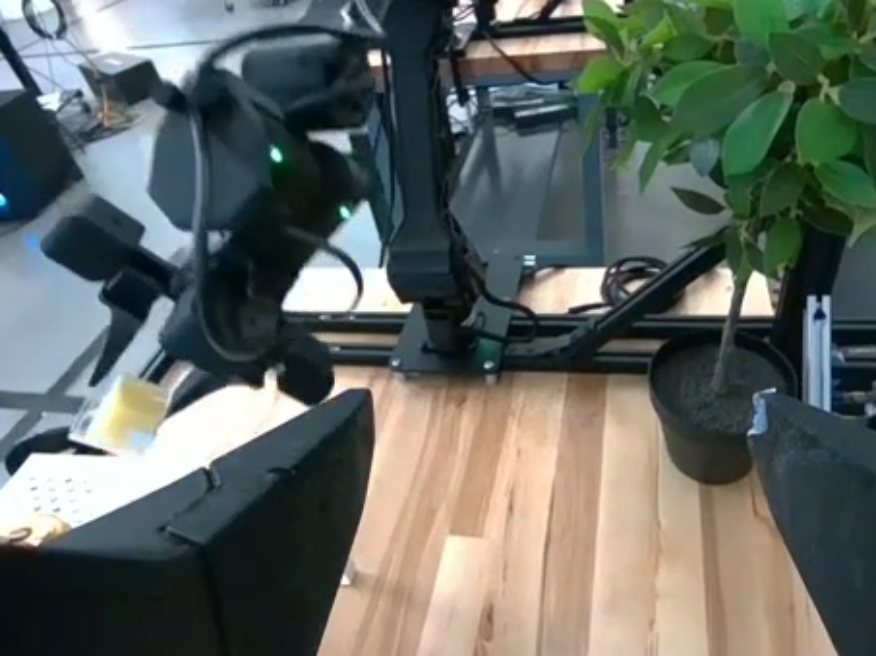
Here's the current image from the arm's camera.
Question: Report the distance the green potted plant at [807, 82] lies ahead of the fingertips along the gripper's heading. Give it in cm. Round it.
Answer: 22 centimetres

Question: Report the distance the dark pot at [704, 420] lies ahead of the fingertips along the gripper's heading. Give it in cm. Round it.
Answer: 36 centimetres

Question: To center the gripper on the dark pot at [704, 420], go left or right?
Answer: right

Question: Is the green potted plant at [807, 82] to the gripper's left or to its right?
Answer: right

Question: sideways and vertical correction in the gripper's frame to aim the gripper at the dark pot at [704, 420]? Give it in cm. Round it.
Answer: right 15 centimetres / down 20 centimetres

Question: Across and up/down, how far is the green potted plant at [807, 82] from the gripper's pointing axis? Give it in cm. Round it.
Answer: right 13 centimetres / up 6 centimetres

